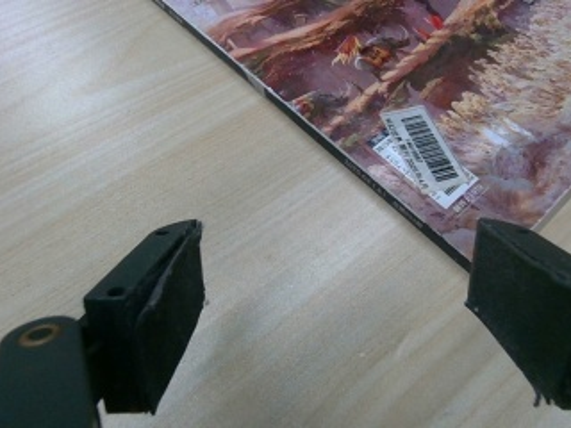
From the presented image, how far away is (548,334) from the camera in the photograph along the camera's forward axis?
2.67 inches

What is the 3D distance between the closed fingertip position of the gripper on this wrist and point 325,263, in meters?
0.021

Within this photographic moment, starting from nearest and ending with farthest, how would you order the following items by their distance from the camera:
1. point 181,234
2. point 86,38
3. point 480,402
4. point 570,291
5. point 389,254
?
point 570,291 < point 181,234 < point 480,402 < point 389,254 < point 86,38

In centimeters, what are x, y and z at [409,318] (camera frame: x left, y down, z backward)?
(-4.0, 3.3, -12.1)

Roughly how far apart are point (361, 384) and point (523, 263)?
0.200 ft

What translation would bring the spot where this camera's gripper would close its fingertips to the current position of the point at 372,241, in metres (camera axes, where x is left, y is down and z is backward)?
(-0.015, 0.002, -0.023)

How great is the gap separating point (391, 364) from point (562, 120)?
12.3 centimetres

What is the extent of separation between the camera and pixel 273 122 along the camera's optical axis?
0.164m

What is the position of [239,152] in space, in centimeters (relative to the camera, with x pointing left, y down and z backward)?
(1.8, -2.5, -15.6)

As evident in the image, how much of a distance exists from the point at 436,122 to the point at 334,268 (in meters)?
0.074

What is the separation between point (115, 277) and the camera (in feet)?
0.231

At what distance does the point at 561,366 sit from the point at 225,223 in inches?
4.15

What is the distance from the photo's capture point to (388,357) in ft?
0.380

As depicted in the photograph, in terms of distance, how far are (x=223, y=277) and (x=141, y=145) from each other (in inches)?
2.68

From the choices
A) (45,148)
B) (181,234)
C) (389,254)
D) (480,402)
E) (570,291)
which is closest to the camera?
(570,291)

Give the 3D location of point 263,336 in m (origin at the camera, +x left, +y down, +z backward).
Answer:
(0.007, 0.038, -0.120)

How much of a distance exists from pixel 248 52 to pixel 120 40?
66 millimetres

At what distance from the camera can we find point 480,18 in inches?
7.25

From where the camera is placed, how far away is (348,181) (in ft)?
0.488

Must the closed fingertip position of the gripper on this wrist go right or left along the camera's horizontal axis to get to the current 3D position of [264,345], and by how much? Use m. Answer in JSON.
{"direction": "left", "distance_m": 0.022}

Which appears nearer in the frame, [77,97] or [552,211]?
[552,211]

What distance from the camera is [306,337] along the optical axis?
119 mm

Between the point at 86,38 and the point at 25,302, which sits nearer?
the point at 25,302

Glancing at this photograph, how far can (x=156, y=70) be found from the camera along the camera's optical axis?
18.1 centimetres

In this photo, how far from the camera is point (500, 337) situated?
0.270ft

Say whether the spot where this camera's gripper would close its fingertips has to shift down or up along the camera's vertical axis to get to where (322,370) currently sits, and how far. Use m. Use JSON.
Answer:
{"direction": "down", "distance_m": 0.039}

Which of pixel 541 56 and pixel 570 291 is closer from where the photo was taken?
pixel 570 291
